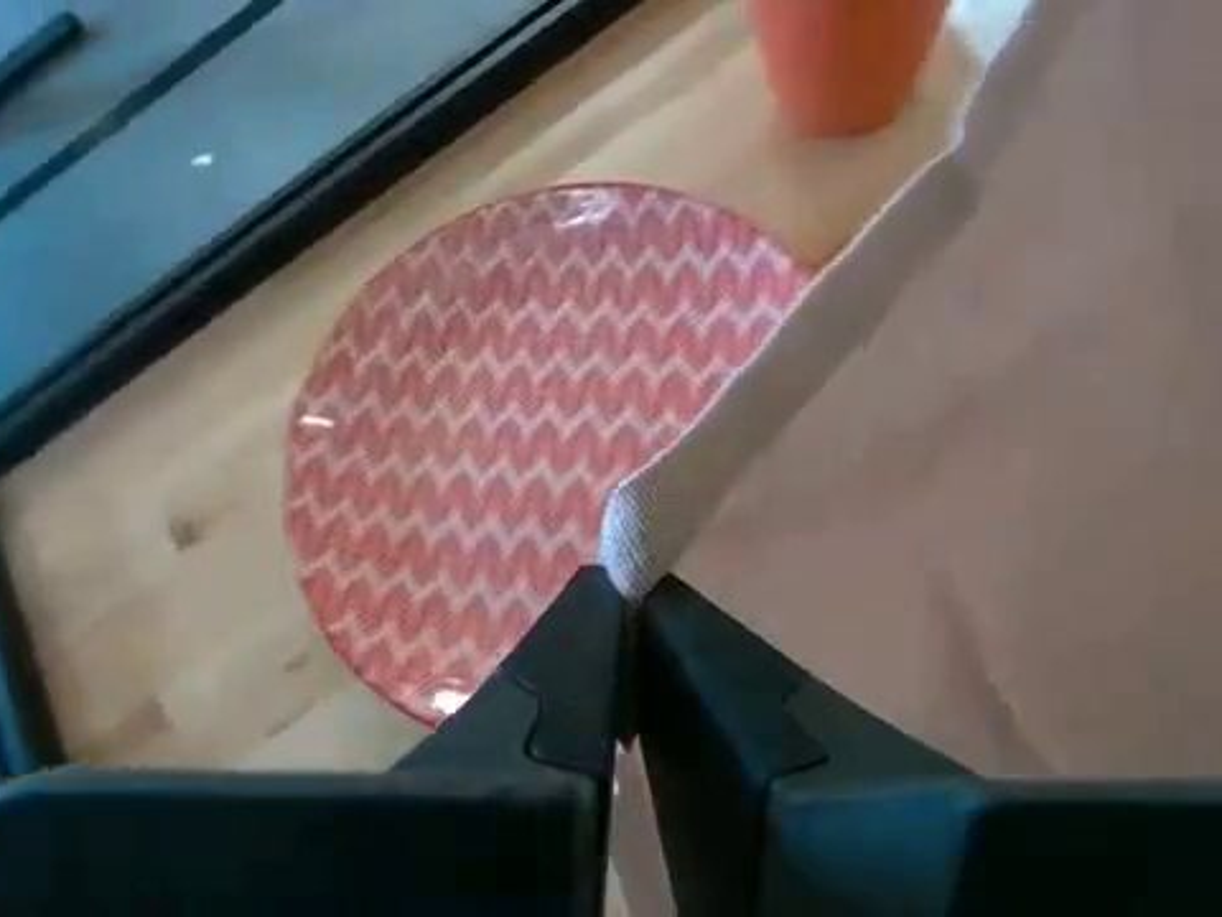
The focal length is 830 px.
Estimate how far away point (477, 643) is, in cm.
29.7
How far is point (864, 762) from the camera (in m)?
0.060
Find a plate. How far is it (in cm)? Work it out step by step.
Location: (528, 355)
Edge pixels: (318, 625), (662, 189)
Size in pixels = sqrt((662 - 318)^2 + (625 - 189)^2) = 555 px
Physical size: about 21.1 cm
Distance from the camera = focal length * physical size / size in pixels = 830 * 21.1 / 555 = 31.6 cm
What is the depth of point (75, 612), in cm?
35.5
